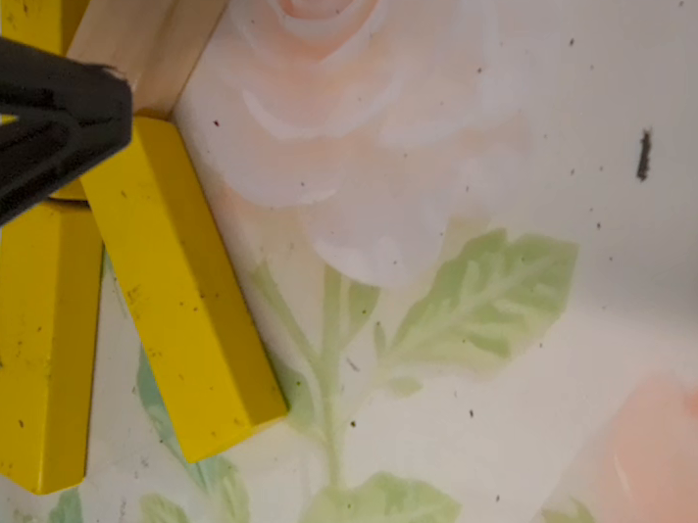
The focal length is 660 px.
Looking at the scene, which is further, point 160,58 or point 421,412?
point 160,58

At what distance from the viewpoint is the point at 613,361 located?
0.144m

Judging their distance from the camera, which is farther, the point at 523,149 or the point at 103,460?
the point at 103,460

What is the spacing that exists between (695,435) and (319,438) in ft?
0.361

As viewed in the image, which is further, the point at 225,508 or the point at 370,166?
the point at 225,508

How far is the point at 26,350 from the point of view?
10.10 inches

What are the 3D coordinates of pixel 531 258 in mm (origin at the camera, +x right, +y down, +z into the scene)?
(45, -1, 156)

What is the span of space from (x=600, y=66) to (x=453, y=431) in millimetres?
94

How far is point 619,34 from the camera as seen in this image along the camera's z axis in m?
0.141

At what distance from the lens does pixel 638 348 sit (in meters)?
0.140

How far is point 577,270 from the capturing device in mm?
149

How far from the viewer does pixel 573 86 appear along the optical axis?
14.8cm

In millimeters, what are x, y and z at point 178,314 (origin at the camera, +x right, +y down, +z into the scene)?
(-45, 15, 213)

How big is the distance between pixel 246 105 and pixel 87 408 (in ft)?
0.389

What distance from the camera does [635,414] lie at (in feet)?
0.462

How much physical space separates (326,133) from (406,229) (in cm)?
3.6

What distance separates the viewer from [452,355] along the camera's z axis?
17.2cm

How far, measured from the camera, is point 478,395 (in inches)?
6.60

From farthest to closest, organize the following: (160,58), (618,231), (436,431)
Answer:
(160,58)
(436,431)
(618,231)

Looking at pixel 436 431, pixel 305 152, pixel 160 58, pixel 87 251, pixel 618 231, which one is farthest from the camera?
pixel 87 251

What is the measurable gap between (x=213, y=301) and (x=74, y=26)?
98 millimetres

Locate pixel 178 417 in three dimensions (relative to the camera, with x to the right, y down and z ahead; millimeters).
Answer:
(-47, 45, 219)
